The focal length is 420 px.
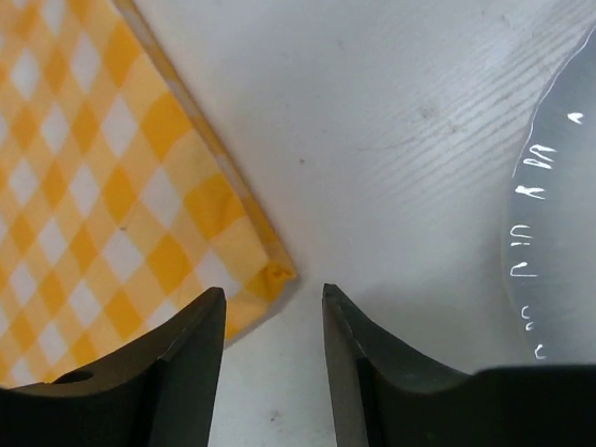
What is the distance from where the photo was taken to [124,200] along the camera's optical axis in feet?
0.750

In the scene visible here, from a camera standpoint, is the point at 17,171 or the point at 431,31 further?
the point at 17,171

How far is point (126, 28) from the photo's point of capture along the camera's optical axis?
0.217 m

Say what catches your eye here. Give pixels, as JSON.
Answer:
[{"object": "clear plate", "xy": [585, 194]}]

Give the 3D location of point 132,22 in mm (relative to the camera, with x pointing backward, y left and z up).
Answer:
(-222, 87, 105)

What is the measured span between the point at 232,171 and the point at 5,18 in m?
0.200

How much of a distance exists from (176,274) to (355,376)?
0.159 m

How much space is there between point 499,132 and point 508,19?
0.134 ft

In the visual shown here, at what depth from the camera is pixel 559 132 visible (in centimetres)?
15.5

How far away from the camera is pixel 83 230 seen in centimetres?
25.3

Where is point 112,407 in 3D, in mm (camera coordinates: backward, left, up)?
(-53, 24, -24)

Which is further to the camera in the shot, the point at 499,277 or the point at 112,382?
the point at 499,277

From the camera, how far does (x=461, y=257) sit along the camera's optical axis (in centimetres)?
17.3

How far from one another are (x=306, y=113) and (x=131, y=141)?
0.095 meters

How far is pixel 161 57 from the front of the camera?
22.2cm

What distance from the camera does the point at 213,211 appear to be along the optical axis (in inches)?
7.64

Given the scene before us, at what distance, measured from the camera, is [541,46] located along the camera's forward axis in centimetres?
15.6

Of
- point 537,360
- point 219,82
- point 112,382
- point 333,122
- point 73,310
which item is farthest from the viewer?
point 73,310
